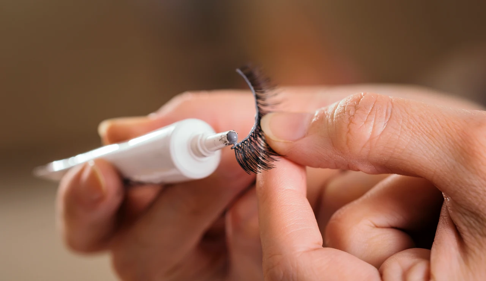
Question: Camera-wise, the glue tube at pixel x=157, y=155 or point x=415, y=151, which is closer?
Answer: point x=415, y=151

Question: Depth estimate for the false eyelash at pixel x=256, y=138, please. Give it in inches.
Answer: 5.1 in

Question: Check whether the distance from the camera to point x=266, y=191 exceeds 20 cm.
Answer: no

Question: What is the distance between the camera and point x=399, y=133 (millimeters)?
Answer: 114 mm

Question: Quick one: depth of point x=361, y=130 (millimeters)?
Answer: 116 mm

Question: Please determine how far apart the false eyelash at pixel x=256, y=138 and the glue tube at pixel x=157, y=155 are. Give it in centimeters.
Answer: 2.9 cm

